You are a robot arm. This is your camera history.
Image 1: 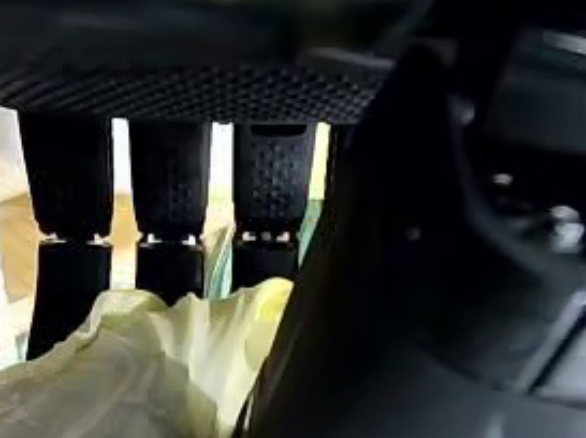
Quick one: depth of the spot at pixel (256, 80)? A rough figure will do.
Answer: 94 millimeters
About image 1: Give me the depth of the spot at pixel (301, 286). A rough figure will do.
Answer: 61 millimeters
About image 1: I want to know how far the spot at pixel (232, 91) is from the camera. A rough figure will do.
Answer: 100 millimeters
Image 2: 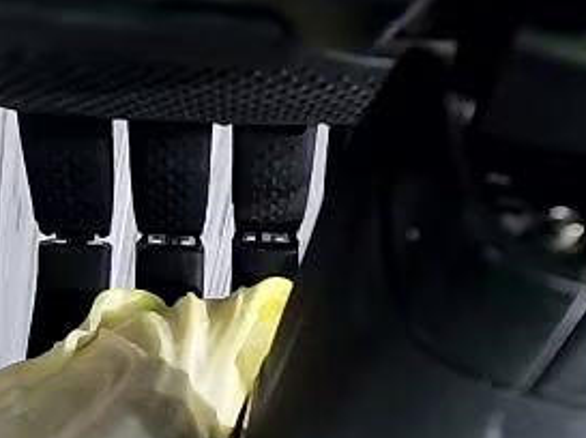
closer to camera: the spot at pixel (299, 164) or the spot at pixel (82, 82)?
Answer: the spot at pixel (82, 82)
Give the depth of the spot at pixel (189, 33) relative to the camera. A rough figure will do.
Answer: 56 millimeters
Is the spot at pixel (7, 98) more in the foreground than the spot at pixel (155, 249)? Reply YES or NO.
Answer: YES
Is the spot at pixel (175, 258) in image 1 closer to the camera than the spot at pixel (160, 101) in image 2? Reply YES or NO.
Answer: NO
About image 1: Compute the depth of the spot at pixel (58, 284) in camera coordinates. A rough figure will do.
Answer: 139 millimeters
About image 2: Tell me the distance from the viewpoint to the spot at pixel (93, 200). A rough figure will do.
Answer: 140 millimeters
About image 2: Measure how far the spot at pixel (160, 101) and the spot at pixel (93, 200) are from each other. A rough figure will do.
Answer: 51 millimeters
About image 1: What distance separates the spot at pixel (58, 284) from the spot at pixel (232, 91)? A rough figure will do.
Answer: 66 millimeters
